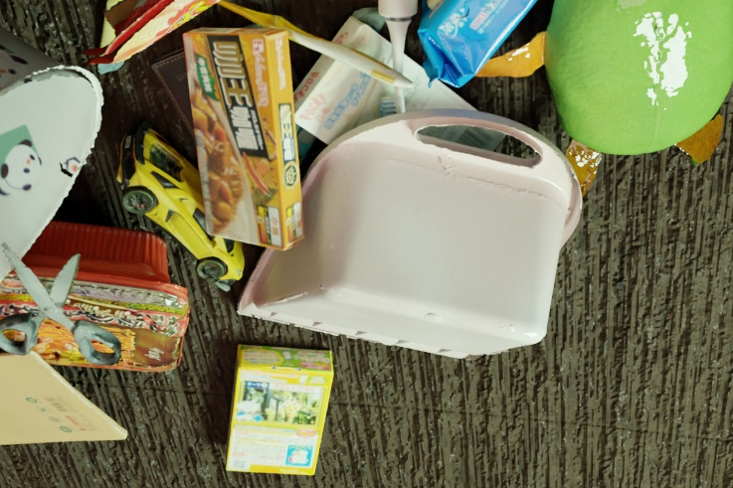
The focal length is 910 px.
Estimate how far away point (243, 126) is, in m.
0.630
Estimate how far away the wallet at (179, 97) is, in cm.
69.1
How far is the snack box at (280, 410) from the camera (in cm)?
85.2
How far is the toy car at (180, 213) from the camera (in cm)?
70.7
